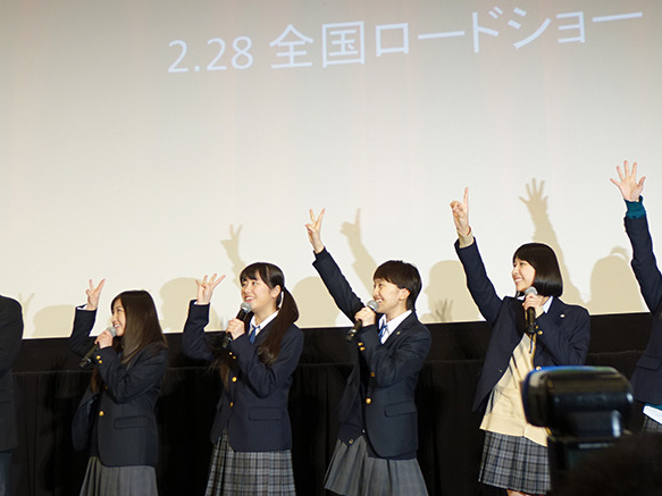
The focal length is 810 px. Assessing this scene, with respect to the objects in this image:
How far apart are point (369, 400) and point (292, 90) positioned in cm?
151

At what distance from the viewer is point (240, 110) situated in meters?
3.72

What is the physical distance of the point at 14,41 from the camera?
12.7 ft

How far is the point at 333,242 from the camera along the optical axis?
3.60 metres

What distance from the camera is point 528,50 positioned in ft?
11.8

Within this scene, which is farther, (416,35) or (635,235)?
(416,35)

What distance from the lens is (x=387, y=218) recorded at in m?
3.58

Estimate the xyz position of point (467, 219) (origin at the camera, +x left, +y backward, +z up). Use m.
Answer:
(-0.52, -3.12, 0.11)

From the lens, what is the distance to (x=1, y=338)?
3.11 m

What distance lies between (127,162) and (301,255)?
3.01 ft

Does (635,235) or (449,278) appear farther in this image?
(449,278)

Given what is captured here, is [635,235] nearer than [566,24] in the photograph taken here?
Yes

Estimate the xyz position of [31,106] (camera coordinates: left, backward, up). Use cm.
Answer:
(141, -381, 67)

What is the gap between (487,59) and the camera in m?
3.60

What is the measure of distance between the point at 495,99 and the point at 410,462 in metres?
1.63

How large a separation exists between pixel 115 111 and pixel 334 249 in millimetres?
1213

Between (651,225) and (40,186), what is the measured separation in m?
2.72

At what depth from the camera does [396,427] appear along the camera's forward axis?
2925 millimetres

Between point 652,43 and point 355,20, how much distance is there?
1299 mm

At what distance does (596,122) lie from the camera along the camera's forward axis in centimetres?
352

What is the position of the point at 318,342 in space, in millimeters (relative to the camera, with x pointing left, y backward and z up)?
(55, -3616, -418)
